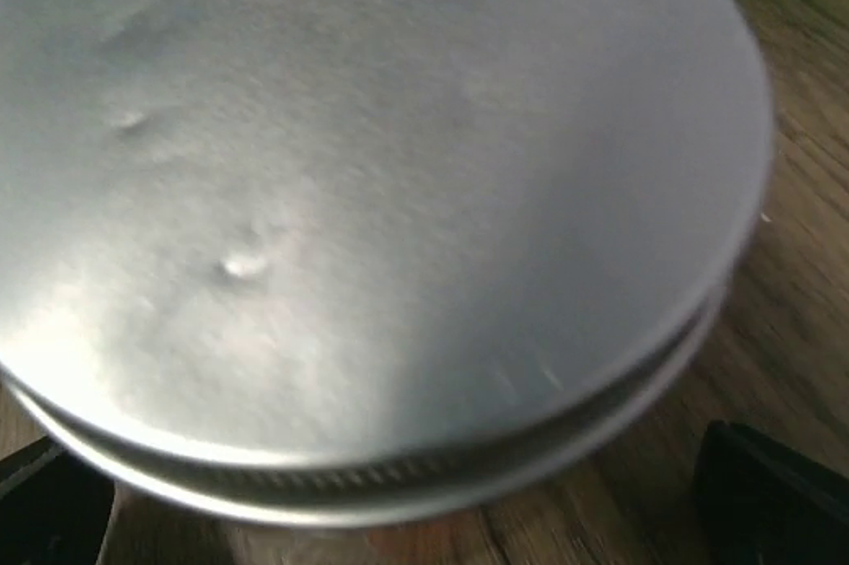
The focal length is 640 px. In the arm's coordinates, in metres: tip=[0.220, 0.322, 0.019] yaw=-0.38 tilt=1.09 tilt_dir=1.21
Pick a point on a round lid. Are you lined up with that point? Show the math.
Round lid: pixel (349, 153)
Spot straight below the gripper: (401, 463)
Error right in the image ≈ -0.002 m
Error up in the image ≈ 0.009 m
Image right, in the arm's axes = (cos(yaw), sin(yaw)) = (cos(-0.38), sin(-0.38)) = (0.929, -0.371)
Image up, in the arm's axes = (-sin(yaw), cos(yaw)) = (0.371, 0.929)
Move = error right * image right + error up * image up = -0.002 * (0.929, -0.371) + 0.009 * (0.371, 0.929) = (0.001, 0.009) m
Target = tip + move = (0.220, 0.322) + (0.001, 0.009) = (0.221, 0.331) m
Length of the move = sqrt(0.001^2 + 0.009^2) = 0.009 m
Lined up (within 0.02 m)? 0.009 < 0.02, so yes
